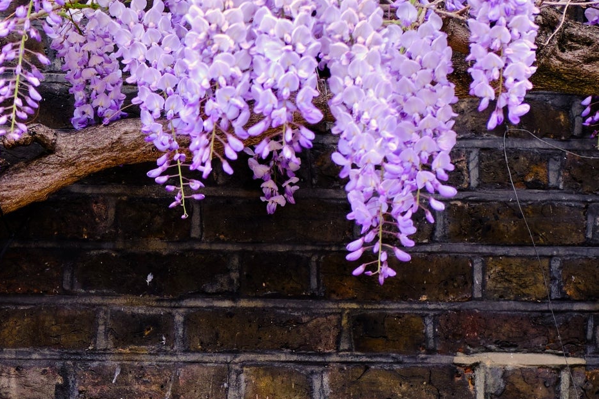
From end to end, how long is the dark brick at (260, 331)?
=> around 0.22 metres
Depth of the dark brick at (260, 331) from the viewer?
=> around 2.01 metres
